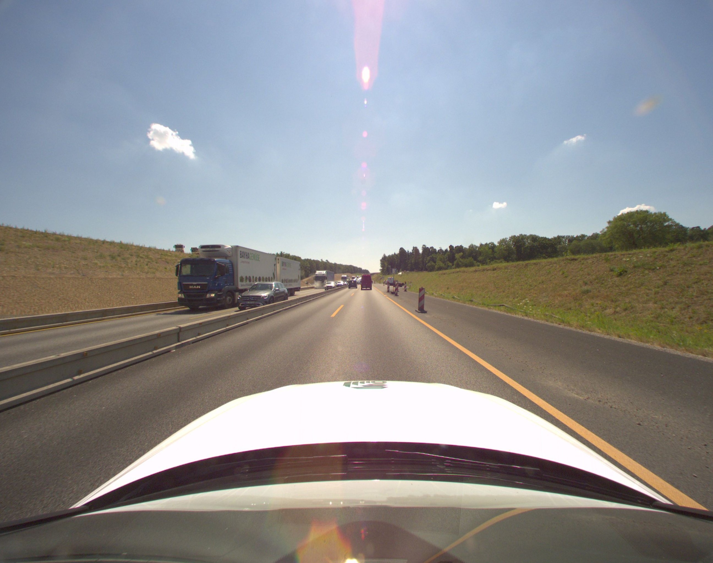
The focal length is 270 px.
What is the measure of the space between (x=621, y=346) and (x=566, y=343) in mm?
1020

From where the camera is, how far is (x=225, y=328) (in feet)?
27.9

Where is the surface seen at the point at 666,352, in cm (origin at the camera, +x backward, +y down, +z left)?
(-559, 150, -640)

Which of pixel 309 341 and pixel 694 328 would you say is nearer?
pixel 309 341

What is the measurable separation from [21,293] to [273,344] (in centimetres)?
4031

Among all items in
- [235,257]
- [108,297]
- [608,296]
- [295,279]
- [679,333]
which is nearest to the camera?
[679,333]

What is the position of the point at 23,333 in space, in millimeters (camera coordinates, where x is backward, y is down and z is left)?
(-8997, 1772, 11404)

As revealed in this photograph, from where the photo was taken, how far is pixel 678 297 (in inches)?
372

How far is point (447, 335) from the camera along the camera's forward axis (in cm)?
750

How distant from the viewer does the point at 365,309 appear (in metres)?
15.0

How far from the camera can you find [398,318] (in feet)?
36.1

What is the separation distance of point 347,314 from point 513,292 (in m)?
12.9

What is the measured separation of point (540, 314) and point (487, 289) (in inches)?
486

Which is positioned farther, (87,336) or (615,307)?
(615,307)

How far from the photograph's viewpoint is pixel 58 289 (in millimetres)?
32198

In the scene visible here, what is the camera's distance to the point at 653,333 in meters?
7.93

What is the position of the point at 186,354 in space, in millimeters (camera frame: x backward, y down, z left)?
(-5860, 1619, 3833)

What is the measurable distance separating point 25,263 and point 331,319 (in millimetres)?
52144

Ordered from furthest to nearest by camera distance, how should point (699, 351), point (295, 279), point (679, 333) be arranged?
point (295, 279)
point (679, 333)
point (699, 351)

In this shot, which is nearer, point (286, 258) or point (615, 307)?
point (615, 307)

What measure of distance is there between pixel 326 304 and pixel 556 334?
1397cm

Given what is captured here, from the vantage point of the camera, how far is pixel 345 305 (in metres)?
17.9

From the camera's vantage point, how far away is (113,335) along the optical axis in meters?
8.32
